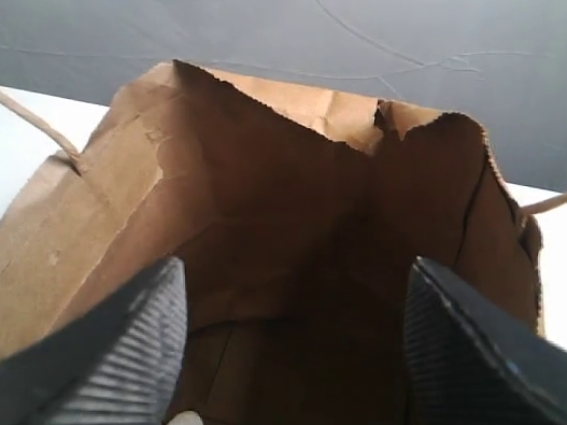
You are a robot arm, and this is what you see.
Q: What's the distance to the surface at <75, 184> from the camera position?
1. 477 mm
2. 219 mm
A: 2
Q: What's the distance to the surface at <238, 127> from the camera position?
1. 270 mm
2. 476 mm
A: 1
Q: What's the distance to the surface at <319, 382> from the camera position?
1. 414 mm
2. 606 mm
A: 1
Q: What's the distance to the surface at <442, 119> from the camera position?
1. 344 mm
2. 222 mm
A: 2
